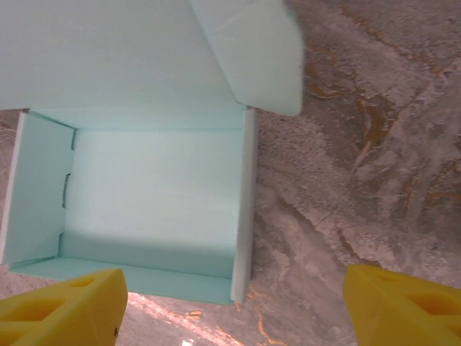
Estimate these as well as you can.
the box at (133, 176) sideways correction	left 0.07 meters
end effector approach distance the box	0.12 meters
